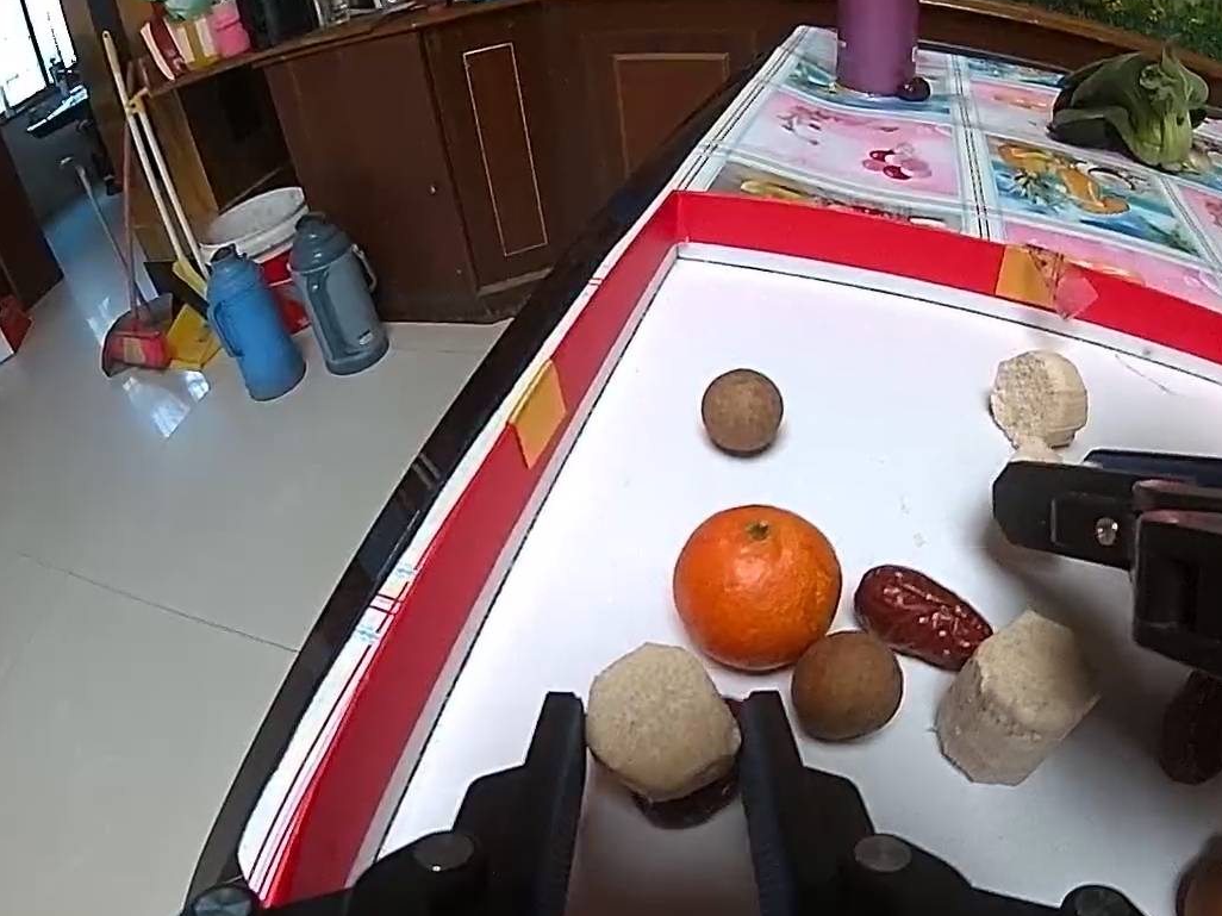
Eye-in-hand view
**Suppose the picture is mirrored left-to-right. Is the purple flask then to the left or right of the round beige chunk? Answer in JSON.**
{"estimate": "left"}

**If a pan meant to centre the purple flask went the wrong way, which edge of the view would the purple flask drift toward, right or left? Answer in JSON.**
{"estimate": "right"}

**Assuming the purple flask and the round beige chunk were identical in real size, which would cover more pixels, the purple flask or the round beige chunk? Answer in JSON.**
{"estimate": "the round beige chunk"}

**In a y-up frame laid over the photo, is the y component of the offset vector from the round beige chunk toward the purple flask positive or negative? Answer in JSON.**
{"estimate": "positive"}

